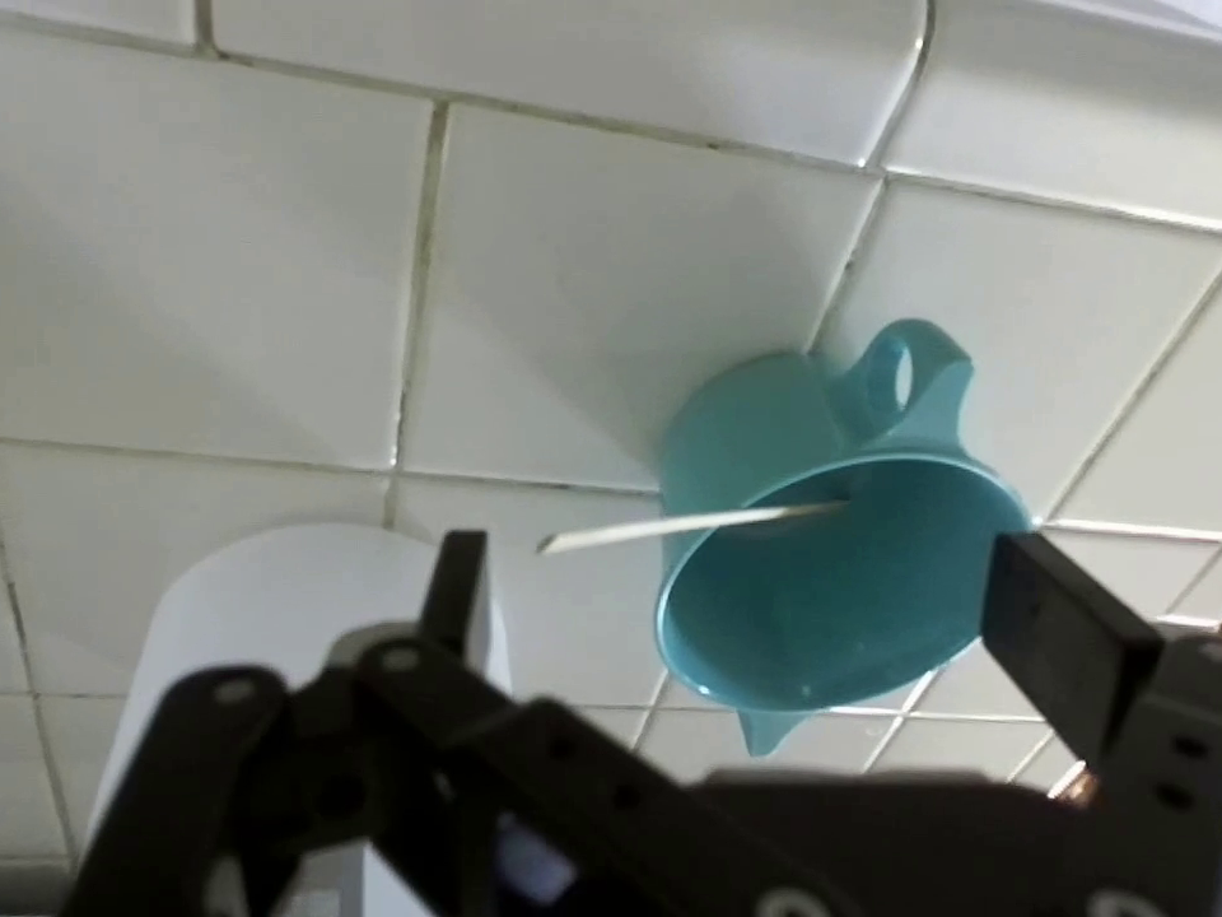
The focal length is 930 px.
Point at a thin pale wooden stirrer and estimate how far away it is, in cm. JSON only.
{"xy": [694, 525], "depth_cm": 23.2}
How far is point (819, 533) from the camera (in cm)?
28.4
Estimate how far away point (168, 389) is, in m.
0.253
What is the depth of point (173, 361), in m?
0.247
